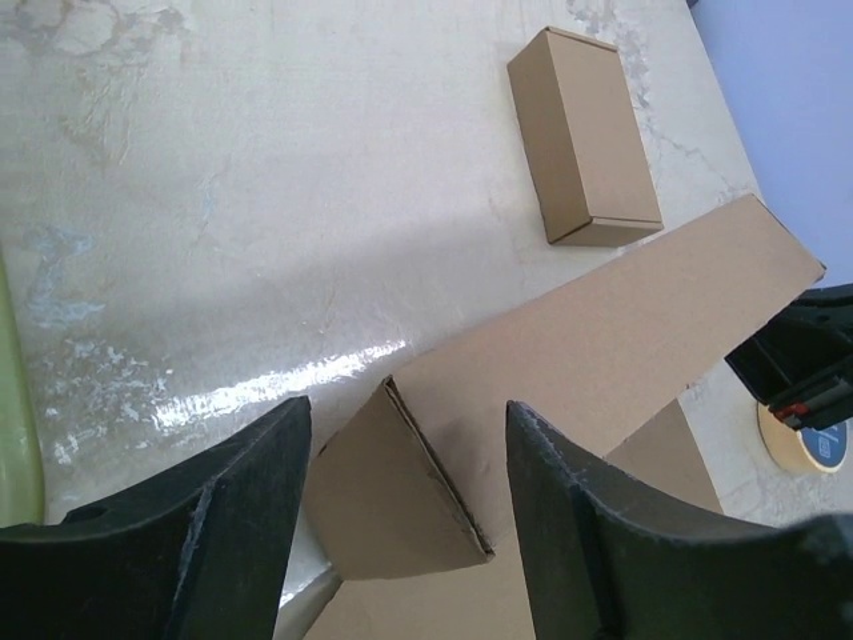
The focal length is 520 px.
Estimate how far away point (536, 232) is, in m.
0.449
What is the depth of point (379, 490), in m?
0.185
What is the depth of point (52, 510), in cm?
24.8
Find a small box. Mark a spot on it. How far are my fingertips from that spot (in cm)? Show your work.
Where the fingertips would meet: pixel (406, 410), depth ≈ 14.8 cm
Small box: pixel (588, 163), depth ≈ 42.5 cm
Ahead = object depth - fingertip depth = 42.5 - 14.8 = 27.7 cm
Right of the fingertips ≈ 13.4 cm
Down from the fingertips ≈ -15.6 cm
Total distance = √(ahead² + right² + down²) = √(27.7² + 13.4² + (-15.6)²) = 34.5 cm
